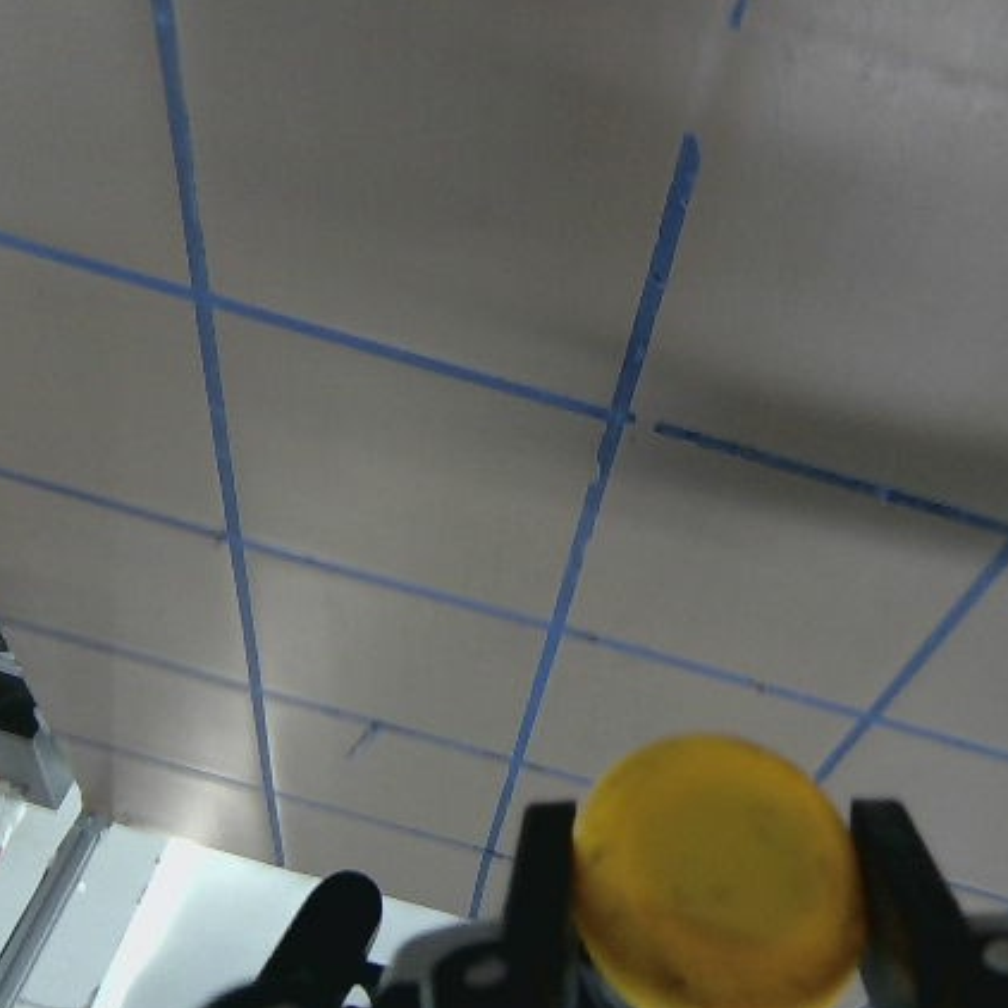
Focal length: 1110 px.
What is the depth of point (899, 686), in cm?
77.9
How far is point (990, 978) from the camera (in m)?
0.11
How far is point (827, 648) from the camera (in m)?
0.76
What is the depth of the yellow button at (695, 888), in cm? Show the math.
True size: about 3.6 cm
Edge pixels: (574, 888), (861, 888)
Size in the image = 861 - 574 = 287 px
Depth = focal length * true size / size in the image = 1110 * 3.6 / 287 = 13.9 cm
